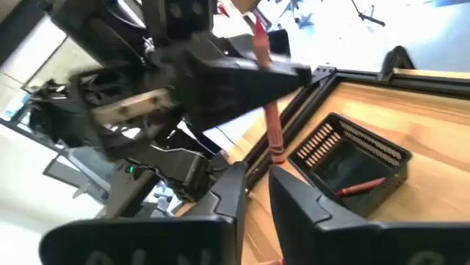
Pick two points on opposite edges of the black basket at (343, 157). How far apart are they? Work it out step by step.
Real size: about 15.0 cm
Opposite edges: (305, 139), (395, 189)
Size in pixels = sqrt((395 - 305)^2 + (189 - 139)^2) = 103 px
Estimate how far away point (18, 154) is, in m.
2.51
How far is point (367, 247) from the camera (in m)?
0.04
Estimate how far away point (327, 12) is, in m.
2.74
